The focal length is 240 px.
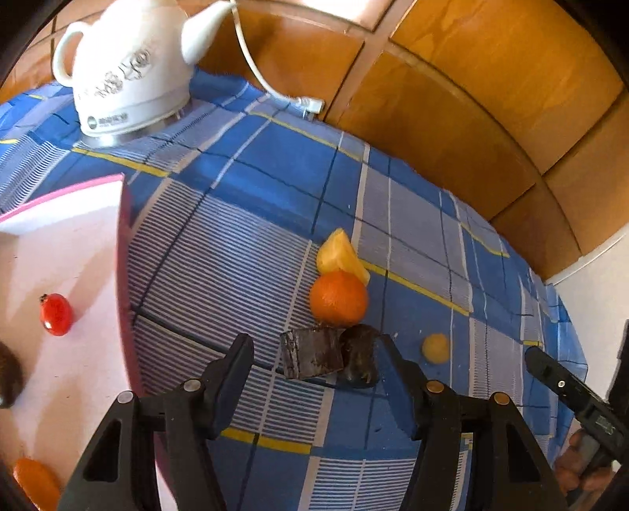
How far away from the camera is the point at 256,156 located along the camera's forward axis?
21.5 centimetres

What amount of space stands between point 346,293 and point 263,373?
0.071 m

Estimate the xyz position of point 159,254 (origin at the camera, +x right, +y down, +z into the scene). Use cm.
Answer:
(-10.4, -1.4, 14.0)

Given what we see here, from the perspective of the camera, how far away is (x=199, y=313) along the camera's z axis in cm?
13.7

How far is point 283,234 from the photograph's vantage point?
0.615 ft

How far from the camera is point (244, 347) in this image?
9.9cm

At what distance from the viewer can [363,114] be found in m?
0.302

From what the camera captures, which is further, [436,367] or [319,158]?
[319,158]

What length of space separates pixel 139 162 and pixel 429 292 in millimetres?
312

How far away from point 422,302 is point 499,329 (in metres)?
0.168

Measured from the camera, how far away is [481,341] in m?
0.235

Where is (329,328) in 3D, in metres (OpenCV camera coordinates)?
(0.009, 0.030, 0.134)

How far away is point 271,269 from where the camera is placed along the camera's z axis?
17.1 centimetres

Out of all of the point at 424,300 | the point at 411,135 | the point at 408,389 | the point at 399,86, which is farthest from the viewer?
the point at 411,135

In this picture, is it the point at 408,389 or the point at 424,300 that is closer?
the point at 408,389

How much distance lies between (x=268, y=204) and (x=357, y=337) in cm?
12.7

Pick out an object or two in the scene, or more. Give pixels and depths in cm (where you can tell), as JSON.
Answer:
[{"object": "yellow wedge", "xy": [341, 256], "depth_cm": 16.8}, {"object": "white tray", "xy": [59, 252]}, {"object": "small yellow fruit", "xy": [435, 348], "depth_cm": 18.0}, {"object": "dark round fruit", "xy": [360, 354], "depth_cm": 14.4}, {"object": "red fruit", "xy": [56, 315]}, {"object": "white electric kettle", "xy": [126, 75]}]

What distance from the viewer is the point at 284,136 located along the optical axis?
0.248 meters
